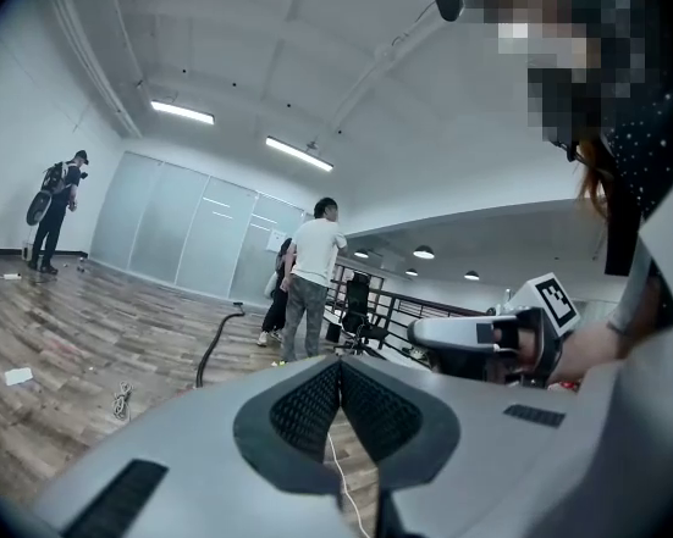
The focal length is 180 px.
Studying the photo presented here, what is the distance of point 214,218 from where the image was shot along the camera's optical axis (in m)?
3.41

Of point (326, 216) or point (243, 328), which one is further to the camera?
point (243, 328)

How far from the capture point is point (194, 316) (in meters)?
2.23

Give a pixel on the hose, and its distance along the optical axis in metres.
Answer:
(211, 345), 1.639 metres

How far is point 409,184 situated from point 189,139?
4752 millimetres

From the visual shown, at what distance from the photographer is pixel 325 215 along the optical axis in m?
1.75

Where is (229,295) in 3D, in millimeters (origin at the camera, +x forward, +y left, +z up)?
(3672, 2326, -596)

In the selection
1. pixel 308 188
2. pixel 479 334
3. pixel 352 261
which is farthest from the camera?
pixel 352 261

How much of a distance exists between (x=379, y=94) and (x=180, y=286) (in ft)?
16.67

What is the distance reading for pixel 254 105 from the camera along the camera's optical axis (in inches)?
103.24

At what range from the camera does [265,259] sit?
3.99 metres

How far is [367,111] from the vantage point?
2.52 meters

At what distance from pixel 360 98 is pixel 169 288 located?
16.227 feet

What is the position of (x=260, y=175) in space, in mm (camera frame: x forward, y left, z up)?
(3758, 1740, 2142)

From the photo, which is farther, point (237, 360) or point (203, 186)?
point (203, 186)

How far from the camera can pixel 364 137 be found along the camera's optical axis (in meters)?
3.12

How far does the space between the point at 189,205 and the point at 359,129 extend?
3752 mm

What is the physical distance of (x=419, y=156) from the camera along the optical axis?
9.338 feet
